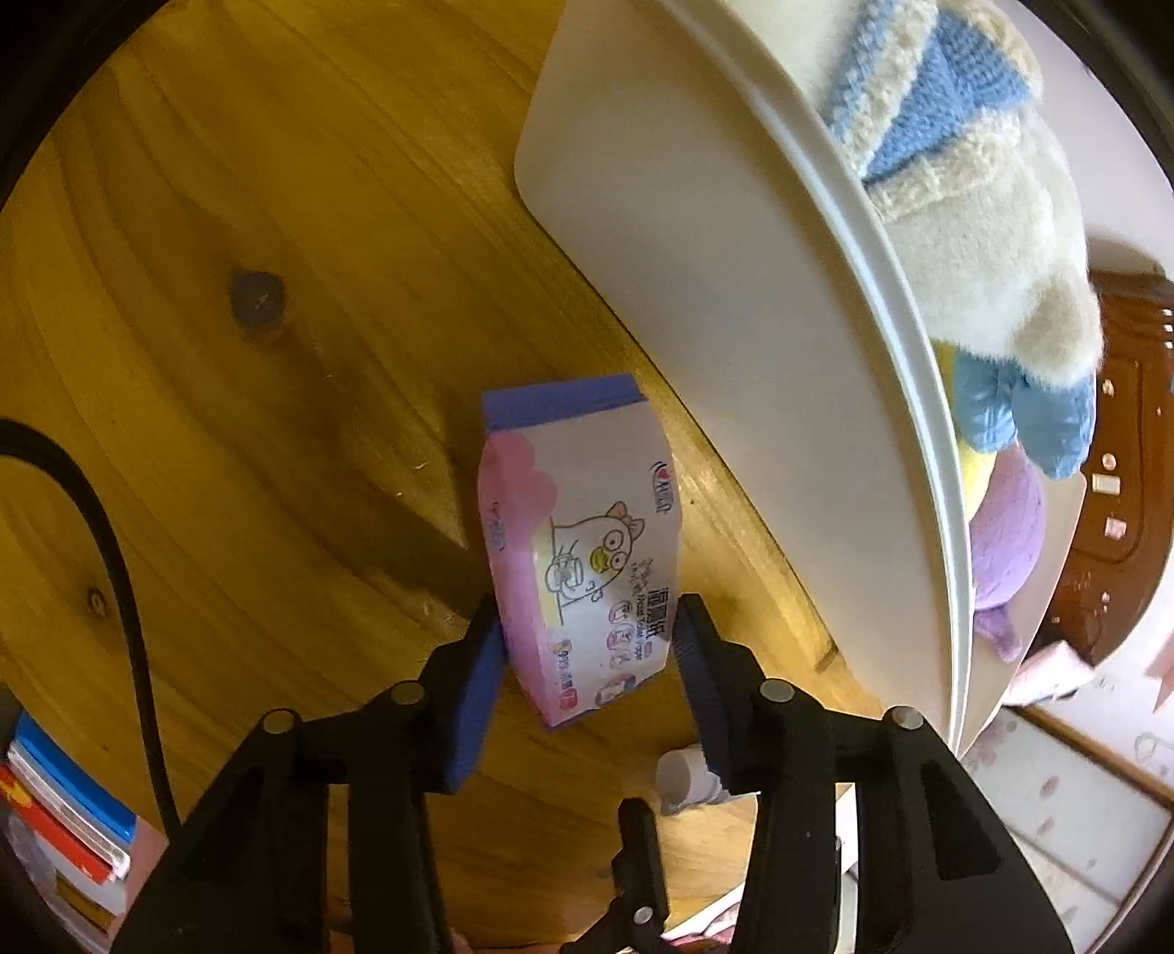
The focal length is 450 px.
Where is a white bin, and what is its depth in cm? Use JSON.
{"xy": [845, 402], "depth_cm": 9.1}
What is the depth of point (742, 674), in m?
0.087
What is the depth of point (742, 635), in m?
0.182
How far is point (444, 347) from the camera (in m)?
0.115
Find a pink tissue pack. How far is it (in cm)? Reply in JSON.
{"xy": [580, 511], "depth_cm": 9.4}
